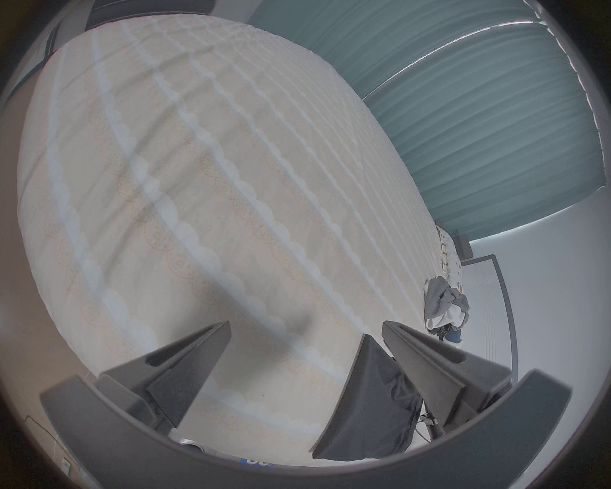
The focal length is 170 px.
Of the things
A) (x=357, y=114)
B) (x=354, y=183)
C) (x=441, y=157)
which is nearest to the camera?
(x=354, y=183)

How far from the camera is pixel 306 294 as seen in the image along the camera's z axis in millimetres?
179

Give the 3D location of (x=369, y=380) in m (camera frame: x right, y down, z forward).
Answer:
(0.095, 0.199, 0.190)

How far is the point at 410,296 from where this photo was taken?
14.70 inches

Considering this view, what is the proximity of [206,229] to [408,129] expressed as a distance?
161.9 centimetres

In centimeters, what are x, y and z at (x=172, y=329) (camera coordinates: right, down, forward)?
(-9.6, 6.2, 9.2)

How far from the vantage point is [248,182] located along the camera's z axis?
0.17 meters

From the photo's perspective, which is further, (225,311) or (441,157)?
(441,157)

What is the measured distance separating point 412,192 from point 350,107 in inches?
21.86

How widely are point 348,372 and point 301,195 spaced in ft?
0.81

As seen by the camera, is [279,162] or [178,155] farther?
[279,162]

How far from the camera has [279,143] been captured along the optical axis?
0.695 ft

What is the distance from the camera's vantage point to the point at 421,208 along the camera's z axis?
0.86 meters

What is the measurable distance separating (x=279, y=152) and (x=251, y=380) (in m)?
0.26

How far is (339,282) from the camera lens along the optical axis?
8.50 inches

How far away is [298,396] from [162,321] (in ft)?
0.49

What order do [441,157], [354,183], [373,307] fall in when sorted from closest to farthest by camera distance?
[373,307] → [354,183] → [441,157]

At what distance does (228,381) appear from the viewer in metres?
0.10

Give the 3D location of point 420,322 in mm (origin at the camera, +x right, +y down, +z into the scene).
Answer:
(343, 233, 400)

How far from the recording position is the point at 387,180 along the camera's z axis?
497 millimetres

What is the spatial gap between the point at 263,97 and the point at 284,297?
31.3 centimetres

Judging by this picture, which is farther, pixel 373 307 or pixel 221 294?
pixel 373 307

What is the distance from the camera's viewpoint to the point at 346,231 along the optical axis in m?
0.26
